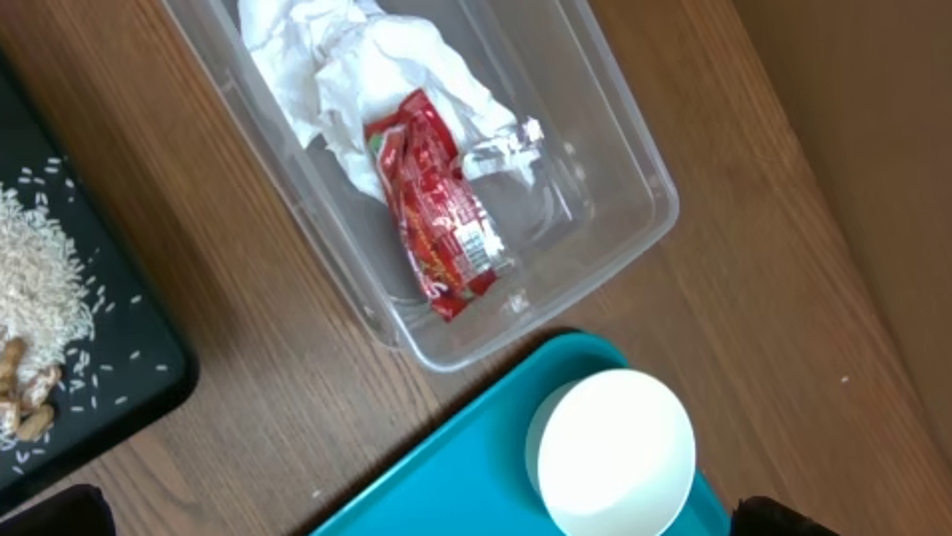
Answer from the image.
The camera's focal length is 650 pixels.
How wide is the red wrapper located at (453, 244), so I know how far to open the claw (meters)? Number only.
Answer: 0.051
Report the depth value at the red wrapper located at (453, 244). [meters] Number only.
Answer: 0.414
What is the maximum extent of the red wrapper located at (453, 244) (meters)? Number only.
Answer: 0.125
